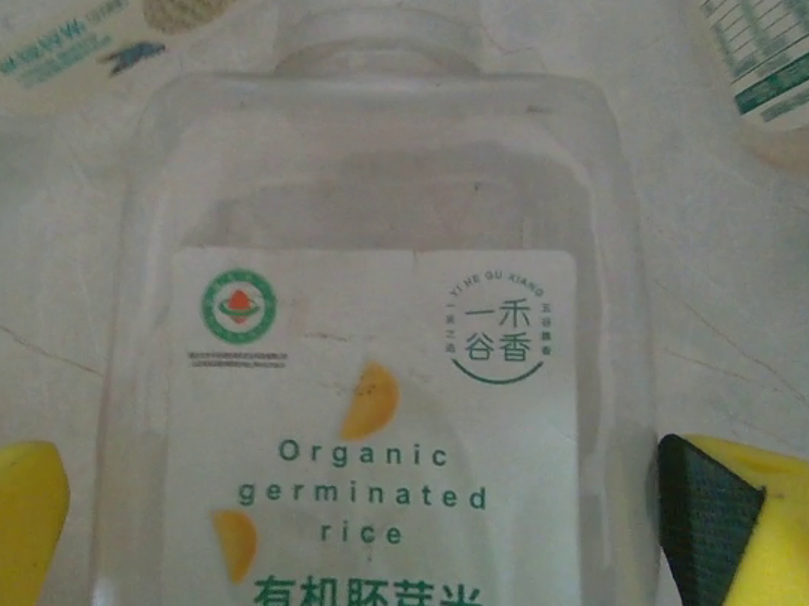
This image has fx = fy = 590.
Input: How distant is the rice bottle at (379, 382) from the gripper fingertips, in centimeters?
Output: 1.7
